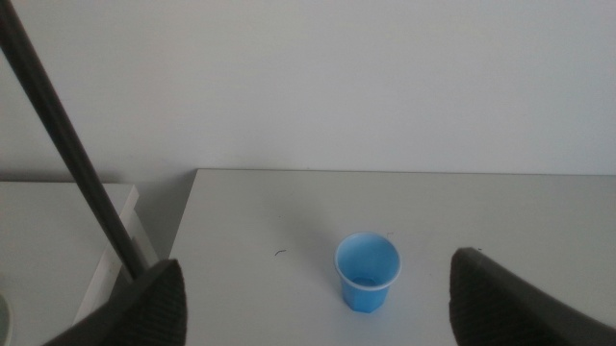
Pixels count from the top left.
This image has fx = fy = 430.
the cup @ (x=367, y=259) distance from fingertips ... 39 centimetres
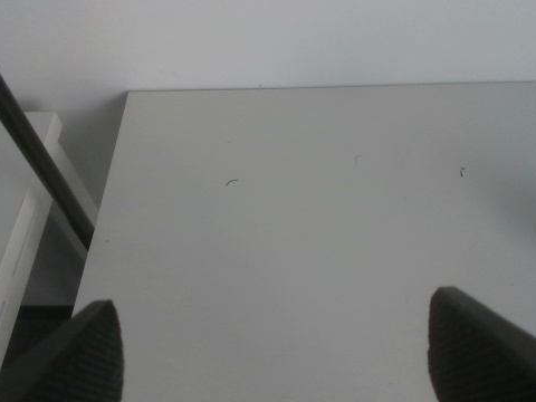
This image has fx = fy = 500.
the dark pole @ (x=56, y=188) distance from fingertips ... 40 centimetres
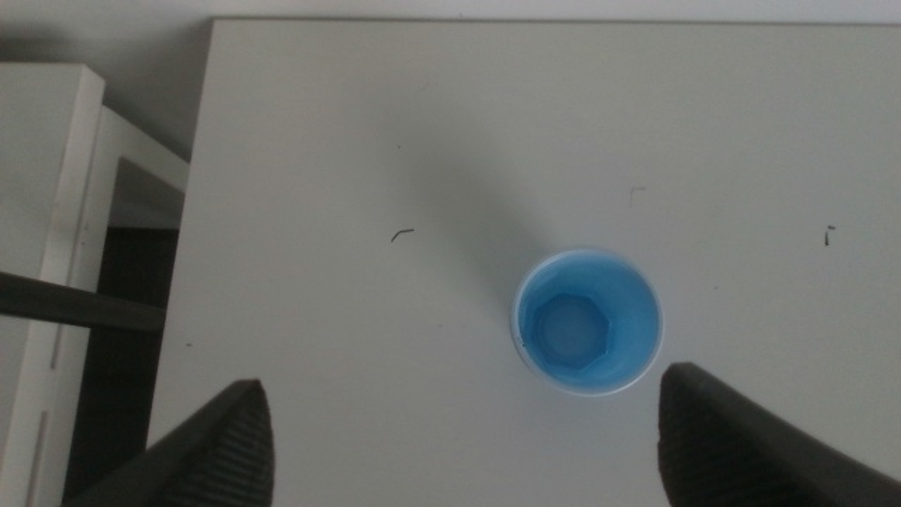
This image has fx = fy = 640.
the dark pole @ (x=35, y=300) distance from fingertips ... 25 centimetres
